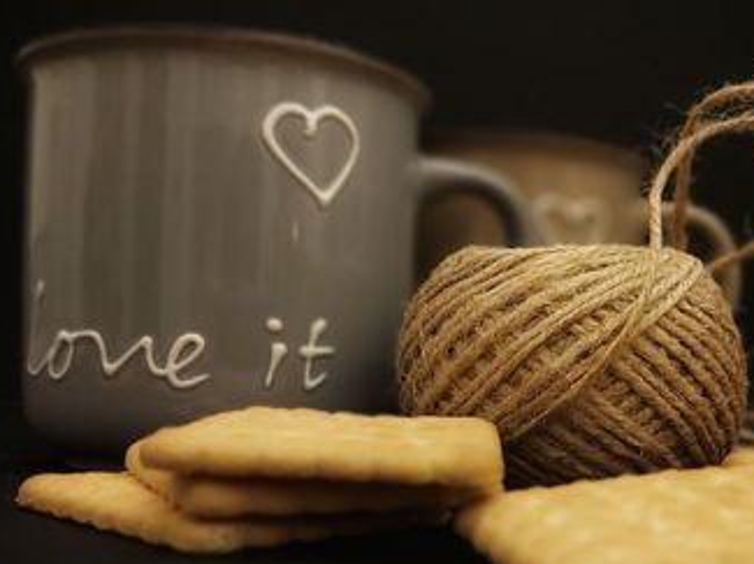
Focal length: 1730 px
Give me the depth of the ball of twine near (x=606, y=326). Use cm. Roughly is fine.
~31 centimetres
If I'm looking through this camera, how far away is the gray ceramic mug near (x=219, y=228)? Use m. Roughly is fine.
~0.34 metres
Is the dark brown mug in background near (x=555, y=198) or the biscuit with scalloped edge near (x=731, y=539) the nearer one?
The biscuit with scalloped edge
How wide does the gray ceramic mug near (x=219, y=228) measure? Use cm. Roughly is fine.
~9 centimetres
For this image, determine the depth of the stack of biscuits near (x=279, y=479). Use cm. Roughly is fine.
~28 centimetres
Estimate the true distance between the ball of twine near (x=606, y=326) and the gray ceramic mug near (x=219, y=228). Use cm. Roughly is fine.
~8 centimetres
